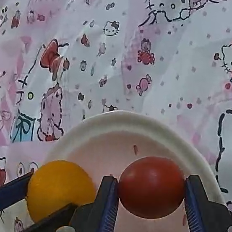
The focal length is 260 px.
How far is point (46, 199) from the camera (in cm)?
16.9
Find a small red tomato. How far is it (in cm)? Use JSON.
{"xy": [151, 186], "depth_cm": 11.4}
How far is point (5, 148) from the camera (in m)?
0.28
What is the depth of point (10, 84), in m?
0.32
